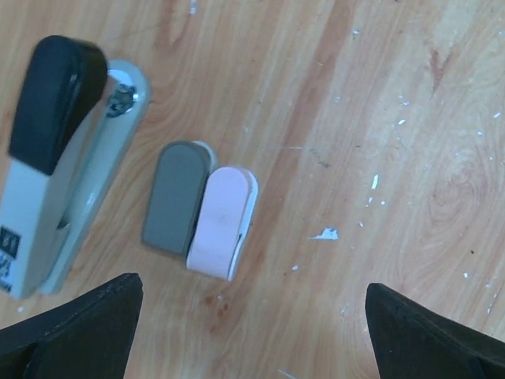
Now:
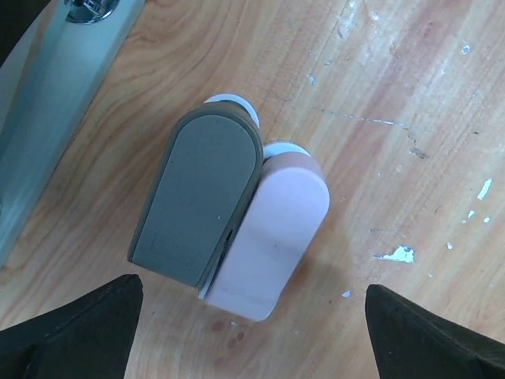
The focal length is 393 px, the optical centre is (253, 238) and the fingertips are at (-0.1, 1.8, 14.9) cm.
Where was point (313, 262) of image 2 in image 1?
[268, 246]
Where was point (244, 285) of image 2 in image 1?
[209, 247]
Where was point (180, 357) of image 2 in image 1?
[185, 327]
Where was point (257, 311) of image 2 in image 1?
[221, 267]
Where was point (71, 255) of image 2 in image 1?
[111, 257]
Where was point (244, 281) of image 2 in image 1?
[209, 244]
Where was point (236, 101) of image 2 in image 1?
[199, 144]
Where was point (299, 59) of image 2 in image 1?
[238, 119]
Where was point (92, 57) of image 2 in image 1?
[121, 134]
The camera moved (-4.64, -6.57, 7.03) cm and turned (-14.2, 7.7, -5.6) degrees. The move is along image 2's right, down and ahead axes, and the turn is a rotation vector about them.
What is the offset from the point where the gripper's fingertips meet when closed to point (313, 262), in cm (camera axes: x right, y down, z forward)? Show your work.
In image 1: (268, 246)
Lens distortion: small
With the camera's turn undone = (268, 246) rotated by (14.2, -7.7, 5.6) degrees = (219, 146)
Shift in y = 146 - 262 = -116 px
Pixels from centre = 146 - 238 = -92 px
Depth = (focal length * move down - pixels from centre * move ahead) / shift = (393 * (-6.57) - (-92) * 7.03) / (-116) = (-2582.01 - (-646.76)) / (-116) = -1935.25 / (-116) = 16.7 cm
Right of the camera = (x - centre x) * depth / focal length = (313 - 253) * 16.7 / 393 = 2.5 cm
Down from the camera = (y - centre y) * depth / focal length = (262 - 238) * 16.7 / 393 = 1.0 cm
From the fingertips = (right, down, depth) - fingertips = (2.5, 1.0, 16.7) - (-0.1, 1.8, 14.9) = (2.6, -0.8, 1.8) cm
Between the fingers? no
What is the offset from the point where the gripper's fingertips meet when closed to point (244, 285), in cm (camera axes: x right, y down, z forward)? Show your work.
In image 1: (209, 247)
Lens distortion: small
With the camera's turn undone = (209, 247) rotated by (14.2, -7.7, 5.6) degrees = (156, 140)
Shift in y = 140 - 285 = -145 px
Pixels from centre = 140 - 238 = -98 px
Depth = (focal length * move down - pixels from centre * move ahead) / shift = (393 * (-6.57) - (-98) * 7.03) / (-145) = (-2582.01 - (-688.94)) / (-145) = -1893.07 / (-145) = 13.1 cm
Right of the camera = (x - centre x) * depth / focal length = (244 - 253) * 13.1 / 393 = -0.3 cm
Down from the camera = (y - centre y) * depth / focal length = (285 - 238) * 13.1 / 393 = 1.6 cm
From the fingertips = (right, down, depth) - fingertips = (-0.3, 1.6, 13.1) - (-0.1, 1.8, 14.9) = (-0.2, -0.2, -1.8) cm
Between the fingers? maybe
